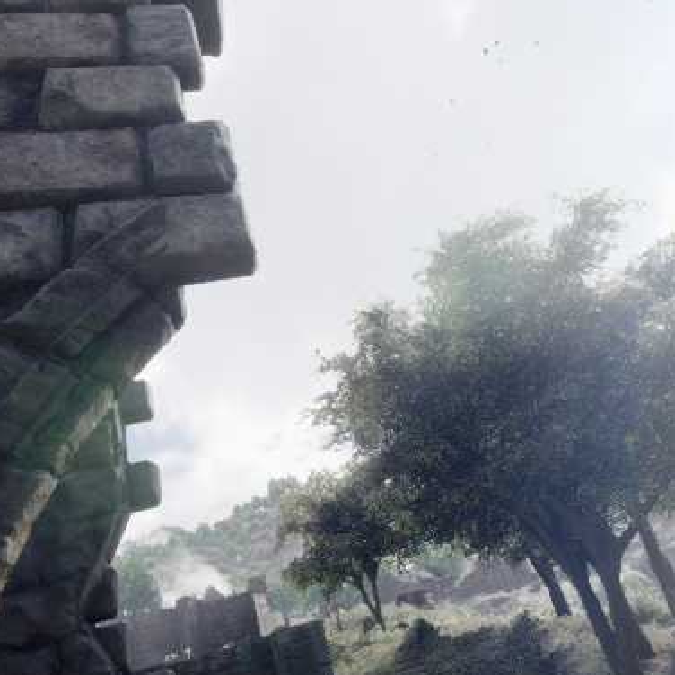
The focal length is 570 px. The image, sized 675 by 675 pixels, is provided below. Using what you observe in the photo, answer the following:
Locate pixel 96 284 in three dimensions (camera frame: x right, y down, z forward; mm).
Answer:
(-835, -188, 2048)

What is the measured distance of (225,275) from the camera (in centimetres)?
228

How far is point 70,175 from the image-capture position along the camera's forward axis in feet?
7.55

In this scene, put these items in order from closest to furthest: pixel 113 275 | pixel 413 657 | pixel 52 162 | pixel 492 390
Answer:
pixel 113 275
pixel 52 162
pixel 492 390
pixel 413 657

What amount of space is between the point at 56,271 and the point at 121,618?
4400 cm

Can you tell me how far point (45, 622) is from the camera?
4.37 metres

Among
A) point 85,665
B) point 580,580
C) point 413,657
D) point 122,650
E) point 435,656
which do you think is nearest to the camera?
point 85,665

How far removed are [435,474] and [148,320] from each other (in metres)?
10.0

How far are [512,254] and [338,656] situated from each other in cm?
2115

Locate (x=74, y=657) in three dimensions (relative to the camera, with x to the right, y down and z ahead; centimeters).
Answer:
(-187, 229, 427)

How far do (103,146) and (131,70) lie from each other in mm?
501

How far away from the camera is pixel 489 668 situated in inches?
603

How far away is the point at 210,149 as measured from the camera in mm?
2424

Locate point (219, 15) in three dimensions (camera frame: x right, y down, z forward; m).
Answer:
(-0.68, -1.90, 3.39)

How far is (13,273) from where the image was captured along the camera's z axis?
2.05 meters

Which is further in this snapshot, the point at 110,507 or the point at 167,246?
the point at 110,507

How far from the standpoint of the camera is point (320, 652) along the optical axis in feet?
46.7

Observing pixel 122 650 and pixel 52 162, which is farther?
pixel 122 650

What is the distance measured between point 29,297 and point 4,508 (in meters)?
0.71

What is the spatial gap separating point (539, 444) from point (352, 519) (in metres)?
23.6

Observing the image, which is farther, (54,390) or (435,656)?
(435,656)

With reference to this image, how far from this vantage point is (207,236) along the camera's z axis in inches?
87.2

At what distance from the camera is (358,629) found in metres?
36.5
